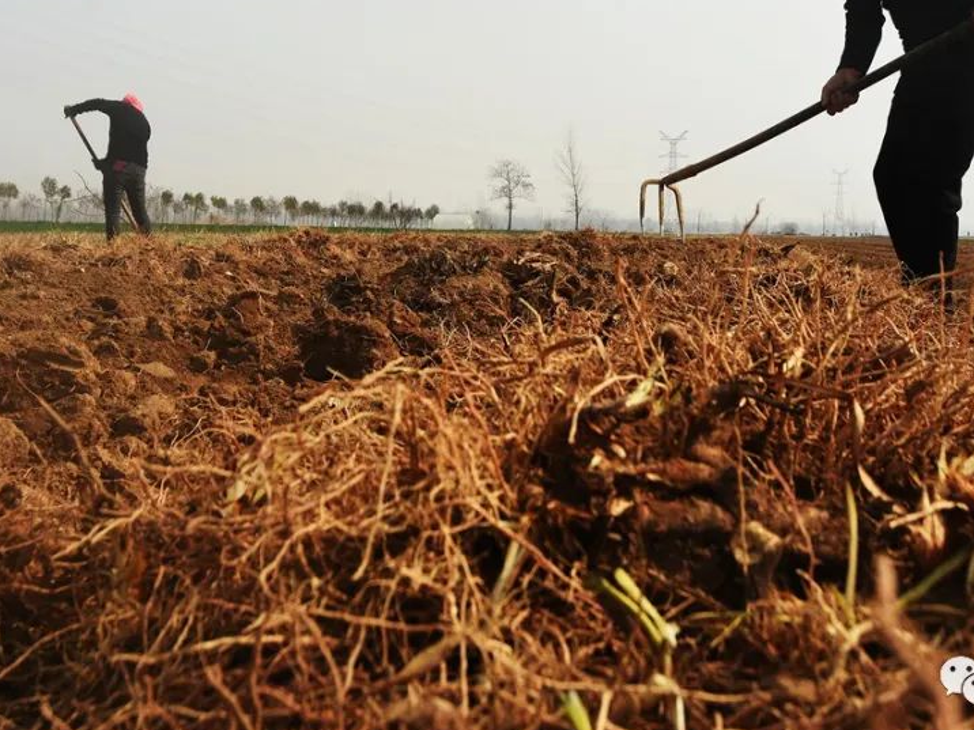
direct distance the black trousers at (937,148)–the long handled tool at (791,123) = 0.5 meters
